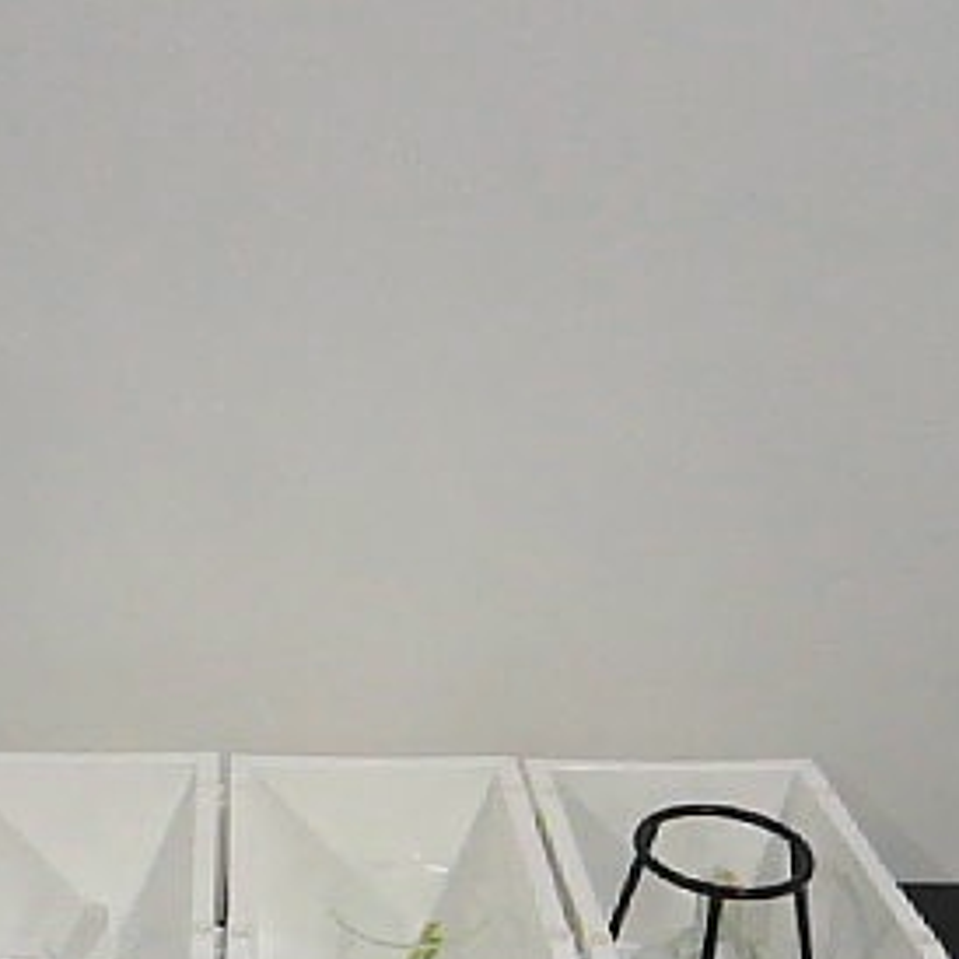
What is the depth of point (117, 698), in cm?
97.0
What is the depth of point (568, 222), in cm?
86.3
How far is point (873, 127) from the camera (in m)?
0.849
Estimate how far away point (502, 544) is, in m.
0.927
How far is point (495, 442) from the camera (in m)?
0.907
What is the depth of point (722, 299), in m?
0.881
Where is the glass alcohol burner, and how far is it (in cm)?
(666, 918), 93.9 cm
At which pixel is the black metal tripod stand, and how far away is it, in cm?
(645, 827), 90.9 cm
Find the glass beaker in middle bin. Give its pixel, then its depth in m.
(400, 929), 0.929 m
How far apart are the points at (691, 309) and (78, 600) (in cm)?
35.7
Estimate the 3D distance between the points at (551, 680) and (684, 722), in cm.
8.0
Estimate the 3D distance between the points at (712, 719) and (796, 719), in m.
0.048
